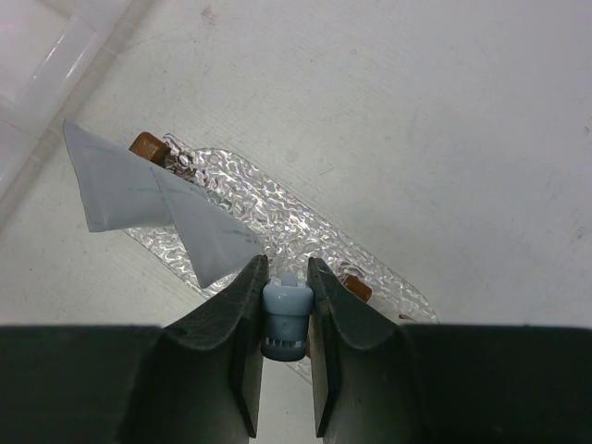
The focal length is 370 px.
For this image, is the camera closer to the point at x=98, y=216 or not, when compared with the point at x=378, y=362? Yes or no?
no
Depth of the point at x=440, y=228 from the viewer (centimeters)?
31.2cm
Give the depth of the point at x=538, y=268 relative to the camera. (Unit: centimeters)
30.4cm
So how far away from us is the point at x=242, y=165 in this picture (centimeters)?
32.4cm
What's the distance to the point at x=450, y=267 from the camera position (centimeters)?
30.8cm
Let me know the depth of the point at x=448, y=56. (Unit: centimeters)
32.3cm
